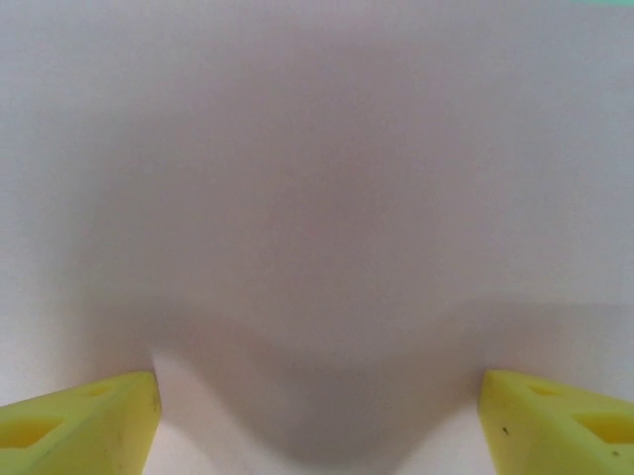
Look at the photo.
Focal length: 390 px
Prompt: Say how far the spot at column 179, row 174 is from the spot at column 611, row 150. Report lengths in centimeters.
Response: 9 centimeters.

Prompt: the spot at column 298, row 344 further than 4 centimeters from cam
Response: Yep.

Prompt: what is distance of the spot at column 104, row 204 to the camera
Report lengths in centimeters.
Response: 8 centimeters.

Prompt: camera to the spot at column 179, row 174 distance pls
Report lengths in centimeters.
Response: 8 centimeters.

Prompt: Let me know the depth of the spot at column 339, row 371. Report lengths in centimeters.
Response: 9 centimeters.

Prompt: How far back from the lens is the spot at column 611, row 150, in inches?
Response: 3 inches.

